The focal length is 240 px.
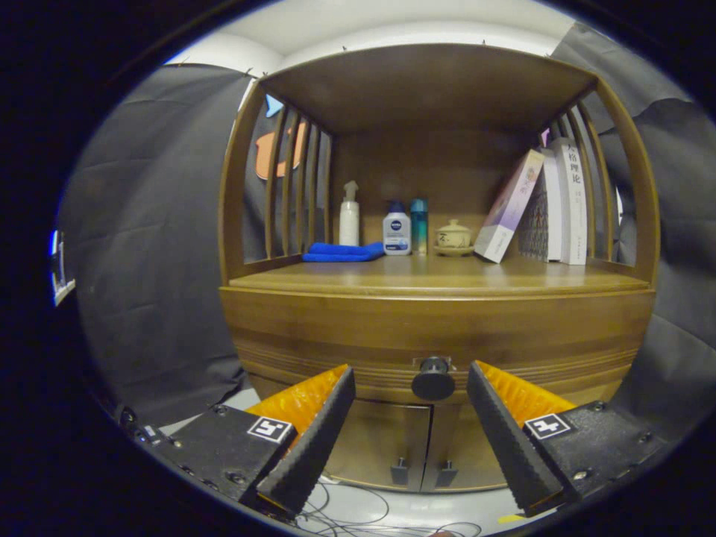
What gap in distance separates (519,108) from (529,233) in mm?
321

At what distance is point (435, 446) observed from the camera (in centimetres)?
20.9

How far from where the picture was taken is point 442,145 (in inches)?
18.67

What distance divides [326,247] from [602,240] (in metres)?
0.48

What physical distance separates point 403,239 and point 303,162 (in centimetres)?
28.5

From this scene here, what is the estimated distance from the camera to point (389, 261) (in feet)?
1.35

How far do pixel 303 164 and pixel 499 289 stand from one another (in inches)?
17.63

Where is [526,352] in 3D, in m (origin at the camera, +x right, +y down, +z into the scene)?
(0.153, 0.093, 0.170)

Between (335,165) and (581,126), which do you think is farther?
(335,165)

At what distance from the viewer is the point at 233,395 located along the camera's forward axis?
701mm

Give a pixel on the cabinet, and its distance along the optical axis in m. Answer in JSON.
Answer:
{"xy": [435, 312], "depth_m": 0.196}

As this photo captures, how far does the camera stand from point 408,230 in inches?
19.34

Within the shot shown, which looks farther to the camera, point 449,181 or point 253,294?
point 449,181

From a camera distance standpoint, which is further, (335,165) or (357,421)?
(335,165)

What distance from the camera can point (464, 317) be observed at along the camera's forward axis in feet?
0.62

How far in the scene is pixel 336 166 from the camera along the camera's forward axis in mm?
568

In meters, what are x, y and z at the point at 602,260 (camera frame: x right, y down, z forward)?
(0.354, -0.016, 0.214)

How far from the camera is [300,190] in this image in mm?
452
